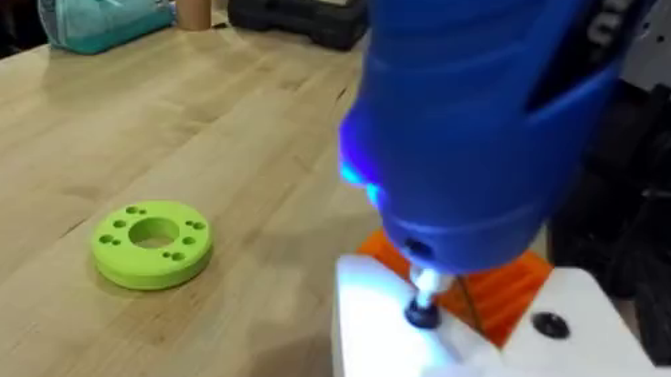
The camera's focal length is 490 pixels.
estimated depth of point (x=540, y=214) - 120 millimeters
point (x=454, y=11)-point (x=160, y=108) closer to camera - point (x=454, y=11)
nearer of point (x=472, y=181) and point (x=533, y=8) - point (x=533, y=8)
